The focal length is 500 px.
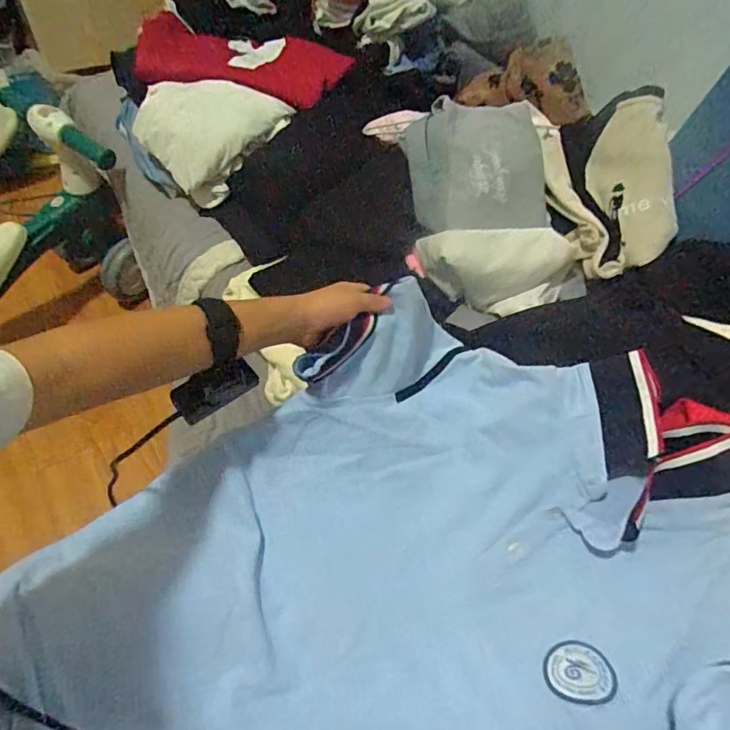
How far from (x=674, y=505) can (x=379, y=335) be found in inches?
11.49

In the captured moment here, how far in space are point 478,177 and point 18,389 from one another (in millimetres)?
545

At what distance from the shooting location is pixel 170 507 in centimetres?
48.7

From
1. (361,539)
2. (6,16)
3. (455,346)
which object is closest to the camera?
(361,539)

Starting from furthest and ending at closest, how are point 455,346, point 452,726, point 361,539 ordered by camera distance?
point 455,346 → point 361,539 → point 452,726

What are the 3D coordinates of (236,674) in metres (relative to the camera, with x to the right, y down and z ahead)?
(-0.106, 0.251, 0.420)

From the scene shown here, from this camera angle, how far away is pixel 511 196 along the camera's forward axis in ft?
2.16

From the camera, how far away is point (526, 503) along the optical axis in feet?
1.64

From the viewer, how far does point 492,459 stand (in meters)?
0.52

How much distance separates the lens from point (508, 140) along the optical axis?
0.63m

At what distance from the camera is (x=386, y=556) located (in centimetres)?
48.9

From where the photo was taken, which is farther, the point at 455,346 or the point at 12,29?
the point at 12,29

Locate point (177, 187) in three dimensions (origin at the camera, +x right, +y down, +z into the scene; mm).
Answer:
(-297, -283, 757)

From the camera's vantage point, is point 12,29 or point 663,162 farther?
point 12,29

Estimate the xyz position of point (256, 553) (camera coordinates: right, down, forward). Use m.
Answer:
(-0.101, 0.173, 0.472)

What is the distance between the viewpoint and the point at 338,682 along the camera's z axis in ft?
1.41

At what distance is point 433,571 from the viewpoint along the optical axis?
1.590 feet

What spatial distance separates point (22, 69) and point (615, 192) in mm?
1835

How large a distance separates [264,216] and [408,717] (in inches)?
25.30

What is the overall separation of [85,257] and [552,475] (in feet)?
3.44

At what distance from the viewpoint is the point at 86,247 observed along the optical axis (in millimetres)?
1053

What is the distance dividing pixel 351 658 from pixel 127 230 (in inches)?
37.27

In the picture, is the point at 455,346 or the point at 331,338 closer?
the point at 331,338
